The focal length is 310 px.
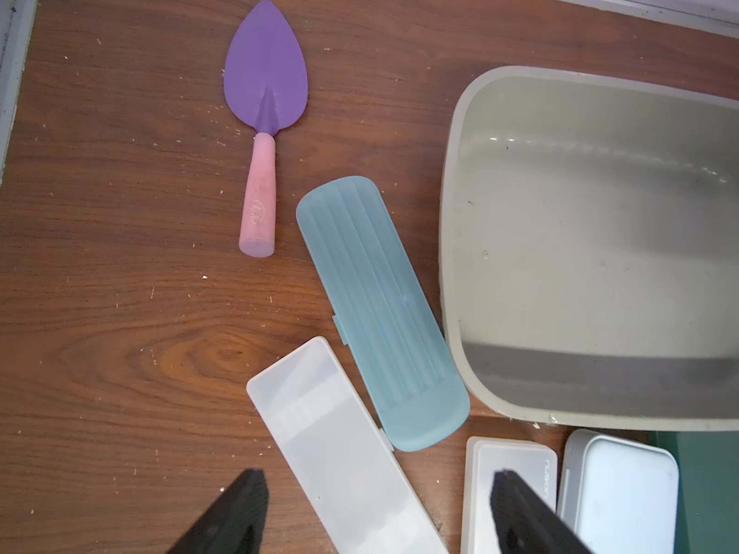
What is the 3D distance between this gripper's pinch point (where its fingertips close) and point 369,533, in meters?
0.194

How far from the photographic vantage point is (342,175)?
11.86 inches

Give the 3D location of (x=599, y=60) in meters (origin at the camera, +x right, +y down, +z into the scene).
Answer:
(0.259, -0.228, 0.354)

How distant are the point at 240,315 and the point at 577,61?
0.435 metres

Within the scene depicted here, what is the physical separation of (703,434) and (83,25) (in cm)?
65.4

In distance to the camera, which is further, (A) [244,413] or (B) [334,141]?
(B) [334,141]

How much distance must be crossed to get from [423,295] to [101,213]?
282 mm

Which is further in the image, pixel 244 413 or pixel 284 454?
pixel 244 413

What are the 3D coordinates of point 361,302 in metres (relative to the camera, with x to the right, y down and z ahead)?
(-0.007, 0.022, 0.265)

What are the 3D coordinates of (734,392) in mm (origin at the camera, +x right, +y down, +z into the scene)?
(338, 99, 271)

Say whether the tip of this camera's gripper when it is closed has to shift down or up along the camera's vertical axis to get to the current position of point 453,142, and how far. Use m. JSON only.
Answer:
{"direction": "up", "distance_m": 0.149}

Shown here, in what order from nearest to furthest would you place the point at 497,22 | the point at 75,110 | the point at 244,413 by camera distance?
1. the point at 244,413
2. the point at 75,110
3. the point at 497,22

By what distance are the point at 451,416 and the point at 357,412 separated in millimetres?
77

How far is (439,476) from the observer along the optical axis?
263mm

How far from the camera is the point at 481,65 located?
33.7 centimetres

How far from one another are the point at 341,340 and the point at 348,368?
0.024 meters

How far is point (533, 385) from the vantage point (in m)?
0.267

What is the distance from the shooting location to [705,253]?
12.10 inches

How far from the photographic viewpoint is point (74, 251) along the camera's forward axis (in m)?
0.266

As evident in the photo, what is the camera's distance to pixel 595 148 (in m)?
0.318

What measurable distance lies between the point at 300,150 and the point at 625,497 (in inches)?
15.57

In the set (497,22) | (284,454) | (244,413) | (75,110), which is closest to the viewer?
(284,454)

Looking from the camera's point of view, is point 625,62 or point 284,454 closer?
point 284,454

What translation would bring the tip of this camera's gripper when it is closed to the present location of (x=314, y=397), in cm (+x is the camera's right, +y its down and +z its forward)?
(-4.6, 3.4, 14.9)

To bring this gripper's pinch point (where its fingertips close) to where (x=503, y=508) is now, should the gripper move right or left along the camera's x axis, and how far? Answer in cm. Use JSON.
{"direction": "right", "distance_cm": 3.3}

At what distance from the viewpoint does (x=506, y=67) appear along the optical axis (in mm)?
248

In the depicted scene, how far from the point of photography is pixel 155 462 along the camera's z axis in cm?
24.3
